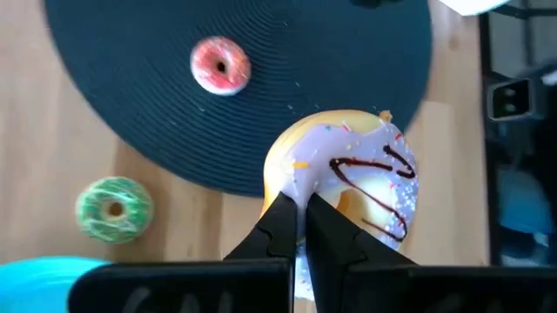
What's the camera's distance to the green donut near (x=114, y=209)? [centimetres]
22.3 cm.
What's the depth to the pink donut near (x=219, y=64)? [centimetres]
24.9 cm.
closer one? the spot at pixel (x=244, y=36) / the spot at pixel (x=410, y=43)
The spot at pixel (x=244, y=36).
